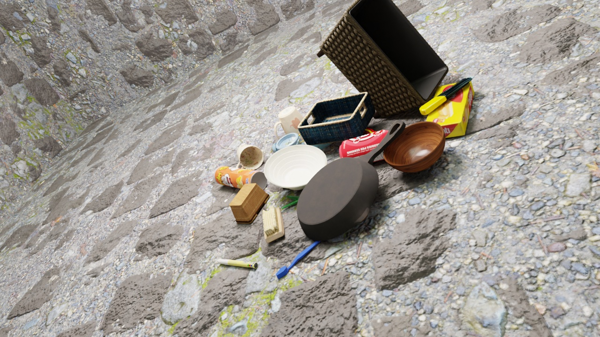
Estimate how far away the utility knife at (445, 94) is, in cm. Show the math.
Edge pixels: (420, 113), (471, 78)
Real size parallel to the image plane ≈ 16.1 cm
Size in the image = sqrt((471 - 420)^2 + (113 - 78)^2) = 62 px
Focal length ≈ 430 px
Depth = focal length * real size / size in the image = 430 * 16.1 / 62 = 111.7 cm
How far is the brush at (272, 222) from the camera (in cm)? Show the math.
Edge pixels: (270, 206), (275, 240)
Real size parallel to the image plane ≈ 8.9 cm
Size in the image = sqrt((275 - 270)^2 + (240 - 206)^2) = 34 px
Depth = focal length * real size / size in the image = 430 * 8.9 / 34 = 112.6 cm
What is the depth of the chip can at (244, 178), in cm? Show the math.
Edge pixels: (214, 174), (267, 182)
Real size parallel to the image plane ≈ 16.9 cm
Size in the image = sqrt((267 - 214)^2 + (182 - 174)^2) = 54 px
Depth = focal length * real size / size in the image = 430 * 16.9 / 54 = 134.6 cm
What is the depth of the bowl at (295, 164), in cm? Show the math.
Edge pixels: (264, 165), (326, 164)
Real size parallel to the image plane ≈ 17.2 cm
Size in the image = sqrt((326 - 264)^2 + (165 - 164)^2) = 62 px
Depth = focal length * real size / size in the image = 430 * 17.2 / 62 = 119.3 cm
